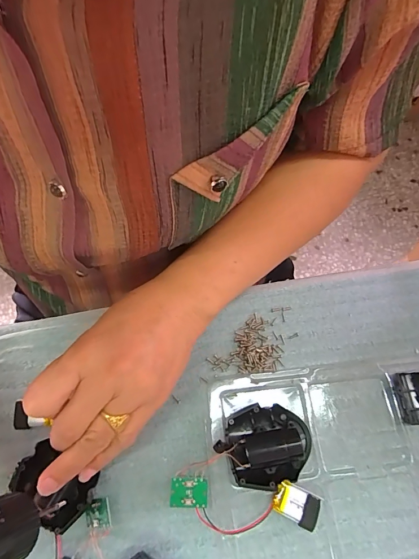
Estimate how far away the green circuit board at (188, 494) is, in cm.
24.0
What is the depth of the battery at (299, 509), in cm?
23.7
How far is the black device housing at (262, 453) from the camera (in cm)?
24.6
